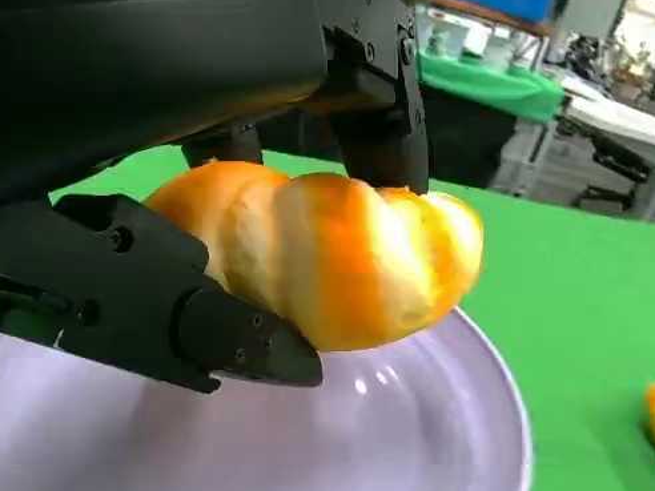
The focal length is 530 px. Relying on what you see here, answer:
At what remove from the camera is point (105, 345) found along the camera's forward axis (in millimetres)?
86

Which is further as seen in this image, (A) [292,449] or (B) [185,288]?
(A) [292,449]

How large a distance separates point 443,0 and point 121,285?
3.278 feet

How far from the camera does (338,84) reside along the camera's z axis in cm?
11.7

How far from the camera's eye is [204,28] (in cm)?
6.9

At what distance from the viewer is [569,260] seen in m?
0.394

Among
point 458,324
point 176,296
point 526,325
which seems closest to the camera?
point 176,296

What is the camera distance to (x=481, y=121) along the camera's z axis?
0.913m

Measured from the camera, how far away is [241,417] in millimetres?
178

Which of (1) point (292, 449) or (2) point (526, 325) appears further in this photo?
(2) point (526, 325)

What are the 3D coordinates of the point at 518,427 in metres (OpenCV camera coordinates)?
(0.062, 0.059, 0.169)

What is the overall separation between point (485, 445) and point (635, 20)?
632.5 cm

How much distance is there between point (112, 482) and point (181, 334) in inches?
3.07

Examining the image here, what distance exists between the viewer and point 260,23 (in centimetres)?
7.6

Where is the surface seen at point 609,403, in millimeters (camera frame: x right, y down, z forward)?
(128, 72, 236)

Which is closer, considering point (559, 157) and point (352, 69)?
point (352, 69)

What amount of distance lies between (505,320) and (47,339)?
0.817 feet

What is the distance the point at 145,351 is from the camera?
93 millimetres

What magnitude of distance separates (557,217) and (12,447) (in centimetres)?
47.2

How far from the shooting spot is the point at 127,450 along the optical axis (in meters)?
0.156

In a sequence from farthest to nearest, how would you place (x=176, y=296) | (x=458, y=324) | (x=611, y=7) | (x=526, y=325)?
(x=611, y=7) > (x=526, y=325) > (x=458, y=324) > (x=176, y=296)

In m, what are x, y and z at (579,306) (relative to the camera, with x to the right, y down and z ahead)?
(0.157, 0.038, 0.323)

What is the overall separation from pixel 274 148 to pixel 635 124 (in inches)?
27.72
